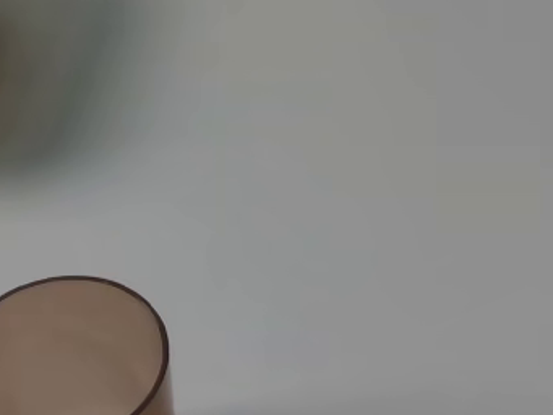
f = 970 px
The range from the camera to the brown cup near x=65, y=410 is 39.0 cm.
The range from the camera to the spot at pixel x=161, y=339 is 32.7 cm.
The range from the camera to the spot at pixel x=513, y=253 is 47.3 cm.
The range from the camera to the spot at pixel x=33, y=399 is 37.3 cm.
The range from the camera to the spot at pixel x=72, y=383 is 38.3 cm.
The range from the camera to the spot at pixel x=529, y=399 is 41.7 cm.
